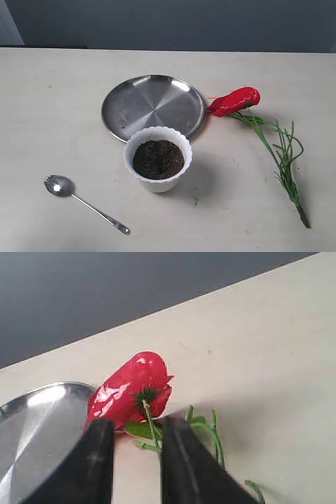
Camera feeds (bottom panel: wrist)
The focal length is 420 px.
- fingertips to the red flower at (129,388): 268 millimeters
